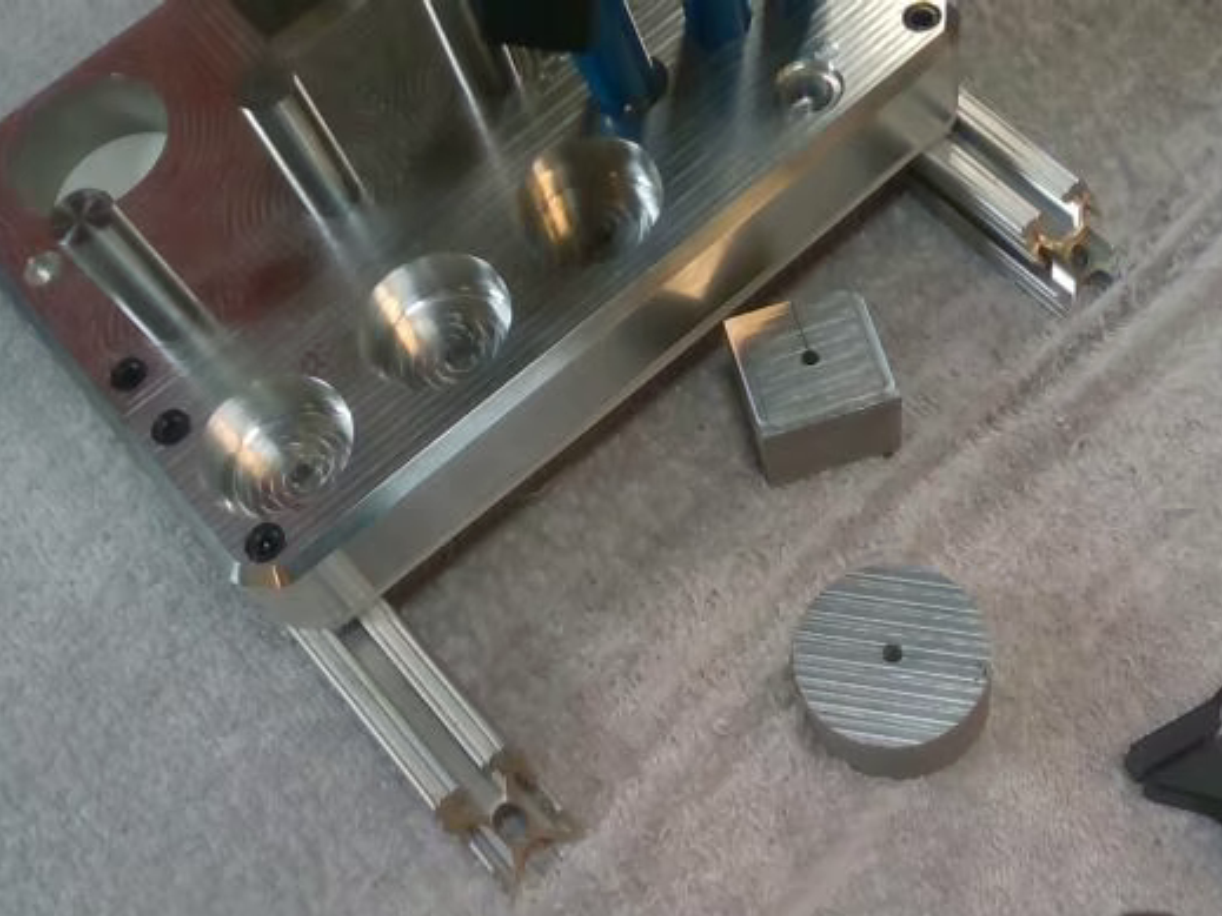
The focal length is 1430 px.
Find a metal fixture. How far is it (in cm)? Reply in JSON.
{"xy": [999, 187], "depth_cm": 41.2}
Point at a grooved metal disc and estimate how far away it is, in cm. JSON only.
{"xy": [893, 646], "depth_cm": 35.7}
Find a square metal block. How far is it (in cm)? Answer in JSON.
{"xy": [815, 375], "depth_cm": 38.9}
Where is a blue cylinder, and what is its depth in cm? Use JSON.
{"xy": [627, 81], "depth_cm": 38.7}
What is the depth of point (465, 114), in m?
0.40
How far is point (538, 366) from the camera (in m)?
0.37
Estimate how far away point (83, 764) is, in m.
0.41
